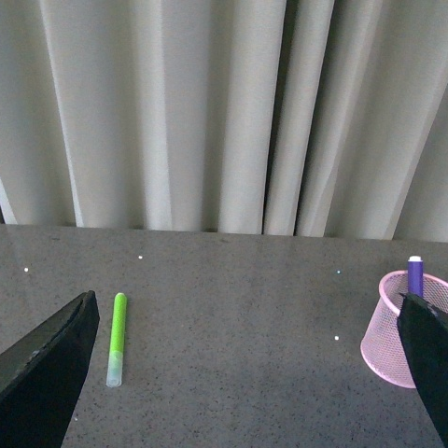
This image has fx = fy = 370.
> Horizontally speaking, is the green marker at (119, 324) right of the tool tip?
No.
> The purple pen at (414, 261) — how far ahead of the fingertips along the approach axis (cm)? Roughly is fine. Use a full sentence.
Projected onto the approach axis, the distance from the fingertips to the purple pen at (414, 261) comes to 25 cm.
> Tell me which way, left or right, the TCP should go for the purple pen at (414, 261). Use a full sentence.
With the gripper as reference, the purple pen at (414, 261) sits to the right.
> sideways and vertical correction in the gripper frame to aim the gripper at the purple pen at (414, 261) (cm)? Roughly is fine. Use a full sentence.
In the end effector's frame, pointing the fingers straight at the purple pen at (414, 261) calls for a shift of 21 cm to the right and 16 cm down.
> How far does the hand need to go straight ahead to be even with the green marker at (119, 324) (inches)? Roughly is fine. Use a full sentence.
The forward offset of the green marker at (119, 324) from the gripper's fingertips along the gripper's pointing direction is 10 in.
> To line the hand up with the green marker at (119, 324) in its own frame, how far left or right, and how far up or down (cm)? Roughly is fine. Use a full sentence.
In the end effector's frame, pointing the fingers straight at the green marker at (119, 324) calls for a shift of 12 cm to the left and 26 cm down.
